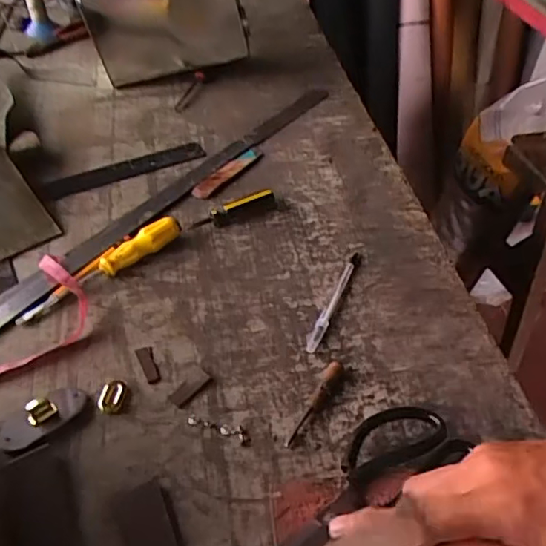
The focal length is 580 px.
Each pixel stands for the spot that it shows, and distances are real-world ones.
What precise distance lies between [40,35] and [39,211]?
23.76 inches

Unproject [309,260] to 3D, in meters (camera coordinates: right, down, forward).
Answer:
(0.043, -0.014, 0.676)

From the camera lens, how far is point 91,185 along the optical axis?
79.9cm

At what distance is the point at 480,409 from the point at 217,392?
244 mm

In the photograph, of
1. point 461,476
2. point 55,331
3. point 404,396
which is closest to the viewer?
point 461,476

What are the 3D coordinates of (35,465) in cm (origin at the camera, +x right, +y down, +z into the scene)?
(-20.2, 16.4, 49.5)

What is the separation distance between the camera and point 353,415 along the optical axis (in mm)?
532

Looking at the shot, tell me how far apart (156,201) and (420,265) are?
34.0 centimetres

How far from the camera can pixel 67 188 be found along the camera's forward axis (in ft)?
2.584

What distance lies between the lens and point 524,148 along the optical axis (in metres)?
1.312

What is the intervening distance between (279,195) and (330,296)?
0.191 m

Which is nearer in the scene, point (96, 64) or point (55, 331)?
point (55, 331)

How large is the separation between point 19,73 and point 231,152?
477 millimetres

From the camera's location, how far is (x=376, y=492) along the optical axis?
1.492ft

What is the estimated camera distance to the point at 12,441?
1.682ft

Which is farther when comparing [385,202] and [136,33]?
[136,33]

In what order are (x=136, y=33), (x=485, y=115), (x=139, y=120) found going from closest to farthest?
(x=139, y=120) < (x=136, y=33) < (x=485, y=115)

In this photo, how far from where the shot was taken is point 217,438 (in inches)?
20.30

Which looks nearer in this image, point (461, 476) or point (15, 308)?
point (461, 476)

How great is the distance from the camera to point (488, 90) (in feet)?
7.621

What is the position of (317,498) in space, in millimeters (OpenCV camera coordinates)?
(35, 176, 453)

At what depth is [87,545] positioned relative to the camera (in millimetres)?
451

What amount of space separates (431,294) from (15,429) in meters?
0.438
